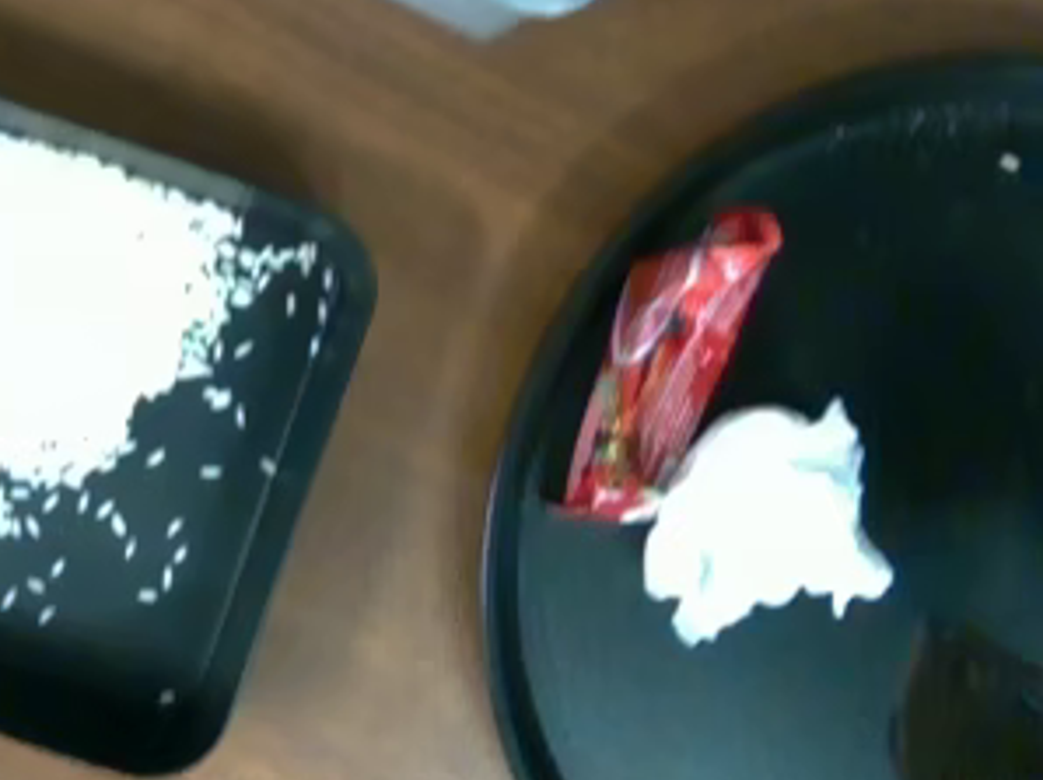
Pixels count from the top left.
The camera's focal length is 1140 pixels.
What's the end-to-end length of the red snack wrapper?
(A) 57 mm
(B) 111 mm
-> (B) 111 mm
What's the red snack wrapper's width?
(A) 14 mm
(B) 38 mm
(C) 23 mm
-> (B) 38 mm
